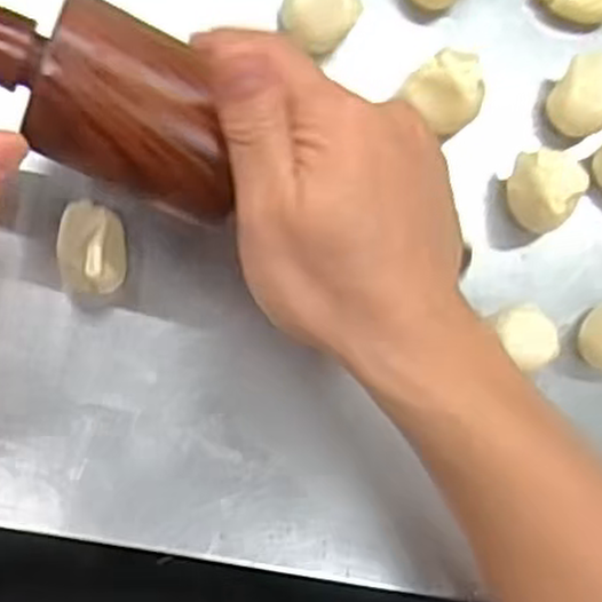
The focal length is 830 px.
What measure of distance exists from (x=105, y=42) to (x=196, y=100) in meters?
0.038

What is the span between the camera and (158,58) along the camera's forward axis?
1.038 feet

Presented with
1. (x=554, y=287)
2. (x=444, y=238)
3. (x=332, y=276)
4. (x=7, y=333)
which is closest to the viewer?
(x=332, y=276)

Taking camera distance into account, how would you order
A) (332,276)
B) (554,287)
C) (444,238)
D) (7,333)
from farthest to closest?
(554,287) → (7,333) → (444,238) → (332,276)

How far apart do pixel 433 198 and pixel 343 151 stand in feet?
0.155

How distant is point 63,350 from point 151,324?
44 millimetres

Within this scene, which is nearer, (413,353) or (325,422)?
(413,353)

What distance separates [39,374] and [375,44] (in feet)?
0.770

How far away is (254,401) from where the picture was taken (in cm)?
39.7

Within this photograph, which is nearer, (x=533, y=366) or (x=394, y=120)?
(x=394, y=120)

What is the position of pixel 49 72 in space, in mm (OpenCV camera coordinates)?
(-91, -81, 309)

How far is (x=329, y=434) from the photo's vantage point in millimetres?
400

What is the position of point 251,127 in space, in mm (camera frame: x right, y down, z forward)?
(-19, -58, 308)

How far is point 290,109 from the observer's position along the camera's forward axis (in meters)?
0.316

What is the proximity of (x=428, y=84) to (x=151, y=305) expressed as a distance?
16.3 cm

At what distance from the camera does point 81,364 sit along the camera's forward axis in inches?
15.08

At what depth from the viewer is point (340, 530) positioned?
1.306 feet

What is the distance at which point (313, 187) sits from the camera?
0.304 metres

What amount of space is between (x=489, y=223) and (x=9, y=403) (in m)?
0.258

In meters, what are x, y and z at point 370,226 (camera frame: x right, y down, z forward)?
(0.022, -0.024, 0.307)

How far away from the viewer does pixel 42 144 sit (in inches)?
12.57

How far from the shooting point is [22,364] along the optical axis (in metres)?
0.378

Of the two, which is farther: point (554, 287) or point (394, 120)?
point (554, 287)
